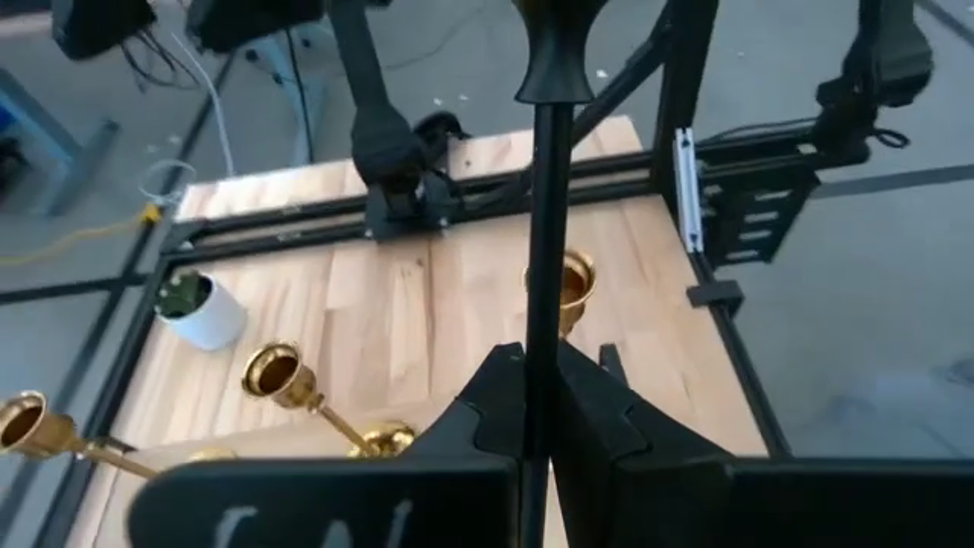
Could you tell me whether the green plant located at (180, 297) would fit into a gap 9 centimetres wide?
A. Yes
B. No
A
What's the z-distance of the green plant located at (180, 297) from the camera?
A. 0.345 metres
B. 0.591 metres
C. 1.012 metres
B
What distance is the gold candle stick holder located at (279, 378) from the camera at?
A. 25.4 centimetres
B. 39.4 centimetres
A
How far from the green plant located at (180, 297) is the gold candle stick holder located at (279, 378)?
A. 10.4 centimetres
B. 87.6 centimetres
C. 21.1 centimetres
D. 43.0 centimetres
D
